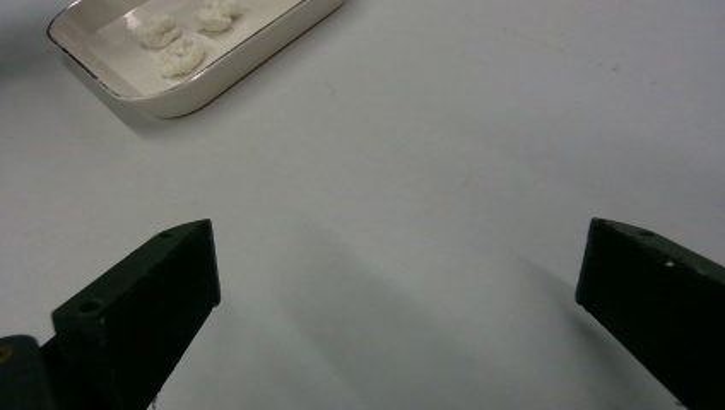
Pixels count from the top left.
Determine the additional camera distance of the tray located at (259, 45) over the spot at pixel (549, 171). (Unit: centimeters) Round it. Return JSON.
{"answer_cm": 5}
what is distance of the spot at pixel (474, 294) to the camera
(Unit: centimeters) Round it. Return JSON.
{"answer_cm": 11}
Say how far the tray located at (259, 45) is from the spot at pixel (407, 214). (Unit: centimeters) Round it. Return JSON.
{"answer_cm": 12}
depth of the spot at pixel (457, 381)
(Unit: centimeters) Round it. Return JSON.
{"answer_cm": 10}
How far away does the spot at pixel (407, 214) sit from the point where this was shot? (Unit: centimeters) Round it. Return JSON.
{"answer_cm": 13}
